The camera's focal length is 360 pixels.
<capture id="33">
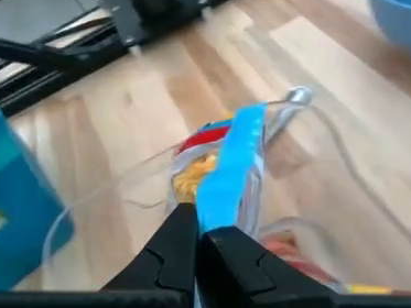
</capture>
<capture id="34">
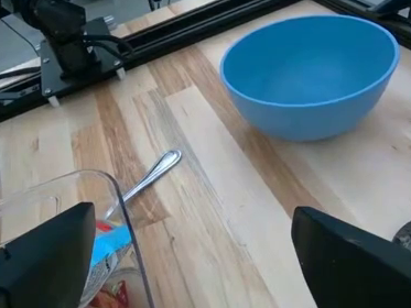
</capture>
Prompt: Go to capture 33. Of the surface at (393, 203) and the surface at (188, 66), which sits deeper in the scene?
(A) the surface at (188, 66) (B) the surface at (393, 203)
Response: A

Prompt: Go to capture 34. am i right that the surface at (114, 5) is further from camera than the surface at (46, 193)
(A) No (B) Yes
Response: B

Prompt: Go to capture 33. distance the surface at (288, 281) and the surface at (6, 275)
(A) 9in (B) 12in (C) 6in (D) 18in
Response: B

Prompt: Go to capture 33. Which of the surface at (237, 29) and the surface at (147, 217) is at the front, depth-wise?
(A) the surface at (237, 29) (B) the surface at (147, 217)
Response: B

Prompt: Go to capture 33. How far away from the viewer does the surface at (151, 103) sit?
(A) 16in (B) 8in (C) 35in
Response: A

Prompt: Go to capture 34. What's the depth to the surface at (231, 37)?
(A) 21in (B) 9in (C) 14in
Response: A

